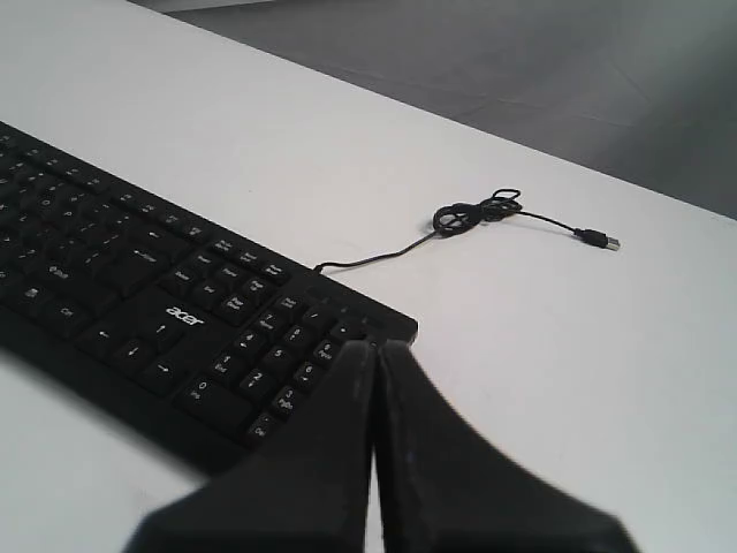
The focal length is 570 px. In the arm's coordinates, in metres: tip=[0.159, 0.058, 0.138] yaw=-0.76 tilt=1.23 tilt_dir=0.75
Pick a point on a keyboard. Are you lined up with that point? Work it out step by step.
Keyboard: pixel (180, 325)
Going straight down, the gripper lands: below the picture
Offset right in the picture ≈ -0.076 m
Offset up in the picture ≈ 0.141 m
Picture right, in the arm's axes = (cos(yaw), sin(yaw)) = (cos(-0.76), sin(-0.76)) = (0.725, -0.689)
Picture up, in the arm's axes = (-sin(yaw), cos(yaw)) = (0.689, 0.725)
Move = offset right × picture right + offset up × picture up = -0.076 × (0.725, -0.689) + 0.141 × (0.689, 0.725) = (0.042, 0.155) m
New position = tip + move = (0.159, 0.058) + (0.042, 0.155) = (0.201, 0.213) m
Distance to move = √(0.042² + 0.155²) = 0.161 m
Lined up (within 0.02 m)? 0.161 ≥ 0.02, so no
